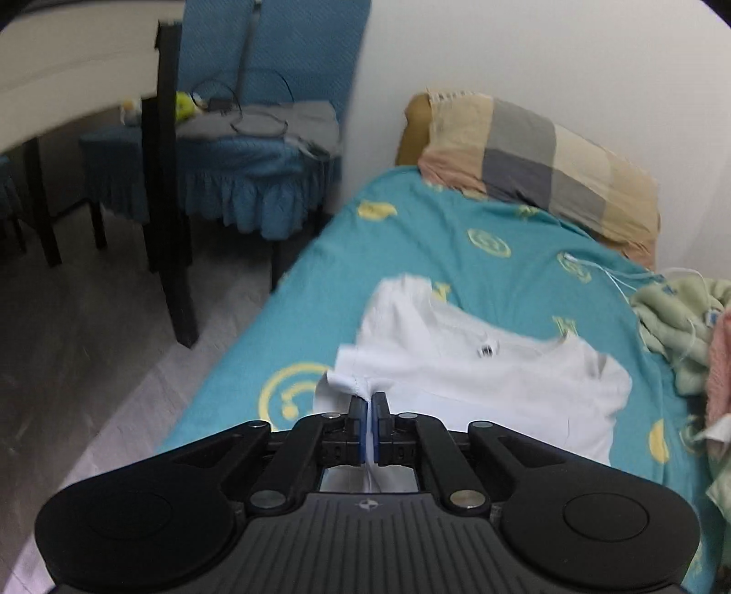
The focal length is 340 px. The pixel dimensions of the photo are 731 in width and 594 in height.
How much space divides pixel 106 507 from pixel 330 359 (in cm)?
24.2

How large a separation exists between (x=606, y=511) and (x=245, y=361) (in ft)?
0.907

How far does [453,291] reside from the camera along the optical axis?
38.8 centimetres

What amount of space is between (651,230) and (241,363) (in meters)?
0.986

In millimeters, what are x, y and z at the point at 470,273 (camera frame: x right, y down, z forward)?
(130, -57, 421)

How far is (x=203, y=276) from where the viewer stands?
3.050ft

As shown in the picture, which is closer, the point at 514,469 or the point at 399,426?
the point at 514,469

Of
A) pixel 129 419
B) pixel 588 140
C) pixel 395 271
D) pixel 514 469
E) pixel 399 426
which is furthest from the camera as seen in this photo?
pixel 588 140

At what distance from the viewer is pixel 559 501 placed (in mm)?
51

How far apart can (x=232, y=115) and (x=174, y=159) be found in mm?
383

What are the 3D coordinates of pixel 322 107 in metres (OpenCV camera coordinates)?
(-0.135, -0.619, 0.858)

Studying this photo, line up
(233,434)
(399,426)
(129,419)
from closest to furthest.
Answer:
1. (233,434)
2. (399,426)
3. (129,419)

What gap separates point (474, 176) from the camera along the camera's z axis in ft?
2.157

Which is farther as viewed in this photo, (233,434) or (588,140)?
(588,140)

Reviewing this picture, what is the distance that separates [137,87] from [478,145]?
68.6cm

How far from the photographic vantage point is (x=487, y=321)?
14.15 inches

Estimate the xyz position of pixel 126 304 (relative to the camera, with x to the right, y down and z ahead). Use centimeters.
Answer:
(-68.1, -3.9, 78.4)

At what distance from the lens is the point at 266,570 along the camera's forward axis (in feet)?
0.128

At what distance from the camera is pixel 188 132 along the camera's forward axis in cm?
63.0

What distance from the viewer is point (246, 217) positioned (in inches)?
30.45

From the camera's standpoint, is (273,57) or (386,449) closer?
(386,449)

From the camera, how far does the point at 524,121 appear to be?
67.3 centimetres

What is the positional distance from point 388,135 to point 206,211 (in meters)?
0.589
